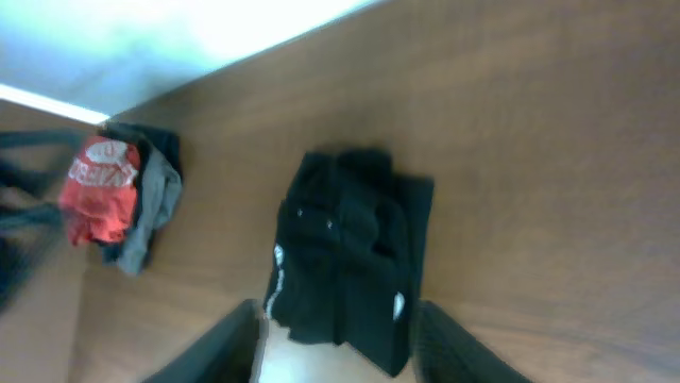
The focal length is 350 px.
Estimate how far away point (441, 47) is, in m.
0.407
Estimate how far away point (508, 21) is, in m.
0.365
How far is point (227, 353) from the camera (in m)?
0.066
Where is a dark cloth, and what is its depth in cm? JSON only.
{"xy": [355, 207], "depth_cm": 36.2}
